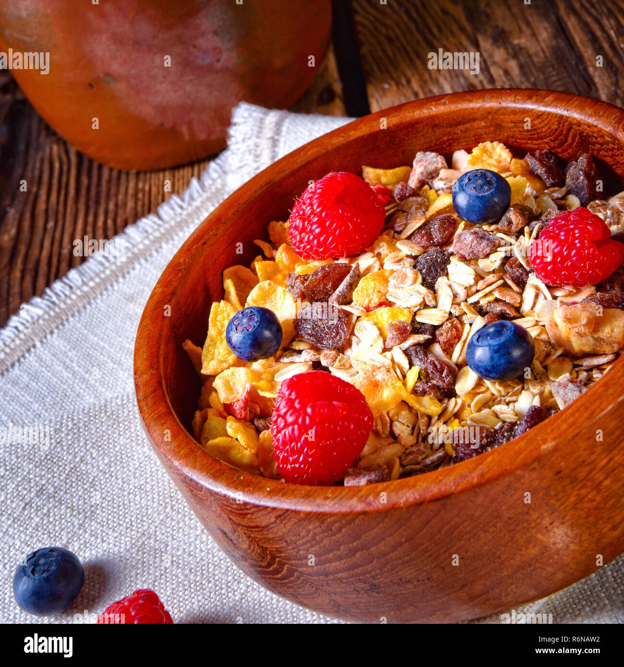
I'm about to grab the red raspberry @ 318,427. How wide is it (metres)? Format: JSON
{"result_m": 0.021}
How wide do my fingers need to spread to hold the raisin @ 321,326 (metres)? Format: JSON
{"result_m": 0.009}
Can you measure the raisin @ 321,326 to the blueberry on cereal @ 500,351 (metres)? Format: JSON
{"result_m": 0.044}
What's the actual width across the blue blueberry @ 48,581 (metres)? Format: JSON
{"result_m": 0.014}
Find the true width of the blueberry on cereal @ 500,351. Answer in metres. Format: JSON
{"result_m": 0.013}
